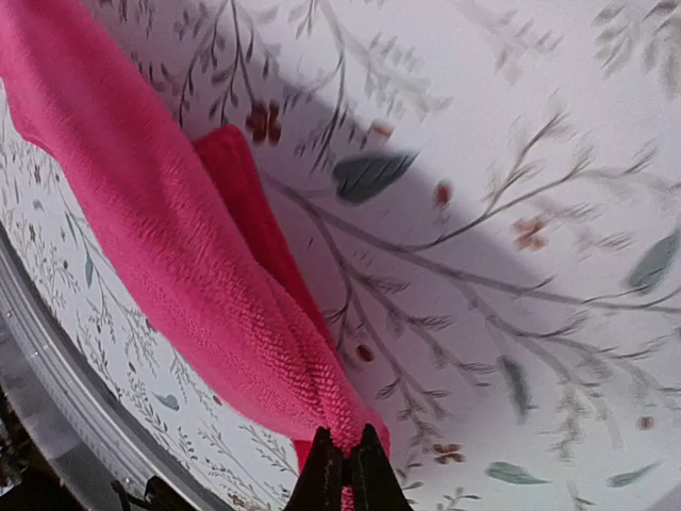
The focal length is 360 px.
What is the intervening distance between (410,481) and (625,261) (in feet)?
0.456

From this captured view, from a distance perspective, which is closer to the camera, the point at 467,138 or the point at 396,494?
the point at 396,494

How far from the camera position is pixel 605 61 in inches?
3.43

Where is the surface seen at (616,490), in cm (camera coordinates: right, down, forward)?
(13.2, 11.4, 11.3)

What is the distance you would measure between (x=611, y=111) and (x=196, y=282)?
15.2 cm

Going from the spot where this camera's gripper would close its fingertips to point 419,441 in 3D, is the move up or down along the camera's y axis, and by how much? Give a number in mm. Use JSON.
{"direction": "down", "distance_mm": 32}

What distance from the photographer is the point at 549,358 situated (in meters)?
0.117

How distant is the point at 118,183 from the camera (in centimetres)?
12.6

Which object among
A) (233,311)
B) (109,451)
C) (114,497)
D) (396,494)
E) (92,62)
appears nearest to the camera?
(396,494)

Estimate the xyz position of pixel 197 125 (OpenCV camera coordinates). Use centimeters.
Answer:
(-6.7, -5.9, 15.2)

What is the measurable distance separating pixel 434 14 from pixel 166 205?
119 mm

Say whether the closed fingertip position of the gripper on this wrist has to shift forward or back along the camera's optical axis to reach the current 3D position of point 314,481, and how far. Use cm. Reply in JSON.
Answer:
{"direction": "back", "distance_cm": 2.8}

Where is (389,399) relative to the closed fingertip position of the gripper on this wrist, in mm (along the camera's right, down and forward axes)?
(19, 11, 53)

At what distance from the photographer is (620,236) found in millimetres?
99

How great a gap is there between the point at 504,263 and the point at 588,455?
100 mm

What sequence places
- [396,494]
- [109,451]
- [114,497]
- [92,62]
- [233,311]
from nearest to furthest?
[396,494] < [233,311] < [92,62] < [109,451] < [114,497]

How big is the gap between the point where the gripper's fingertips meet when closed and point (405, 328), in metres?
0.054

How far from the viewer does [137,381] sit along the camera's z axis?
0.225 m

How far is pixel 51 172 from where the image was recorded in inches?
8.63

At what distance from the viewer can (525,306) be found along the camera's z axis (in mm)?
117

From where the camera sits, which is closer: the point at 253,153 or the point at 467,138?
the point at 467,138

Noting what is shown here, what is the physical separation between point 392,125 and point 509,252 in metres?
0.060

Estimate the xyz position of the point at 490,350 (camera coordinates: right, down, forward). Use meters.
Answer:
(0.055, 0.037, 0.126)

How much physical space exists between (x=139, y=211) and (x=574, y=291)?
16.1cm

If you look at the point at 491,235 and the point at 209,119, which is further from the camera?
the point at 209,119

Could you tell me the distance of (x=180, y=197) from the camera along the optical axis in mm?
124

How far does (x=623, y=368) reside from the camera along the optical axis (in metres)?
0.106
